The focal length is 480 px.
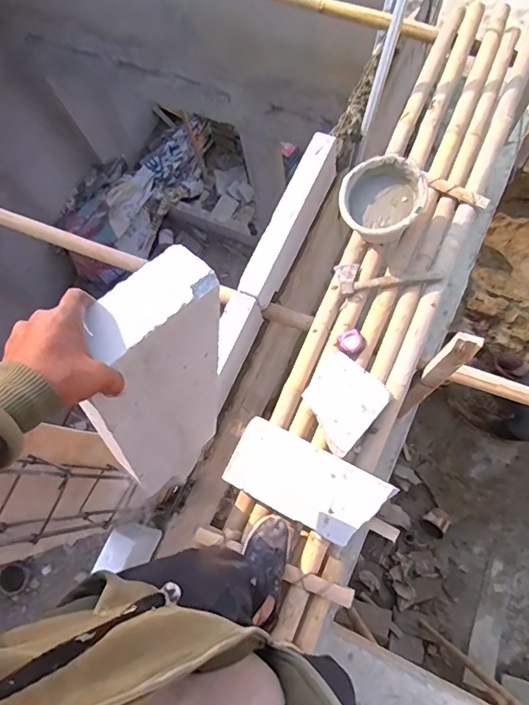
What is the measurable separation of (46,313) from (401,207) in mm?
1258

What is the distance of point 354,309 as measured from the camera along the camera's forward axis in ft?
4.961

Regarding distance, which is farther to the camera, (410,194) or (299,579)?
(410,194)

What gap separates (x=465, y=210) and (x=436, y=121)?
37.8 cm

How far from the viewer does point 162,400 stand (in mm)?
685

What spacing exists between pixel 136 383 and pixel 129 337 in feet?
0.282

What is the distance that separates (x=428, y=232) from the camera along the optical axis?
1558mm

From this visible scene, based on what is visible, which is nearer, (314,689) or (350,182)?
(314,689)

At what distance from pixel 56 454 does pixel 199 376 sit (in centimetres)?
35.8

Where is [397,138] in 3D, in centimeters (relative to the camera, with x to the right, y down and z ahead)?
(47.1, -75.9, 169.1)

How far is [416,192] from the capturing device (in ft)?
4.823

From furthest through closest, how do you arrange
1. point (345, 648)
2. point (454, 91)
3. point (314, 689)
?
point (345, 648), point (454, 91), point (314, 689)

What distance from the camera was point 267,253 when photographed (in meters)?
1.453

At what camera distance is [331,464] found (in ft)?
4.292

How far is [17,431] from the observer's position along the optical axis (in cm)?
40.6

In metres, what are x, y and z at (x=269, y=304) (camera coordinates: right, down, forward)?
(0.016, -0.163, 1.606)

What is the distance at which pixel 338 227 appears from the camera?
197.5cm

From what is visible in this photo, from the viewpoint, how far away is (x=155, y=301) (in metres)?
0.540

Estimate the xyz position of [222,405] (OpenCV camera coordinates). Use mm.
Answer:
(-136, 172, 1553)

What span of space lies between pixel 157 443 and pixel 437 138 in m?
1.453

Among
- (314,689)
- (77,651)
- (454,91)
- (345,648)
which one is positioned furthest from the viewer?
(345,648)

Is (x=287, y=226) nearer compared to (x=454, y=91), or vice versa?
(x=287, y=226)

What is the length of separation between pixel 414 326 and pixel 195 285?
3.435 feet
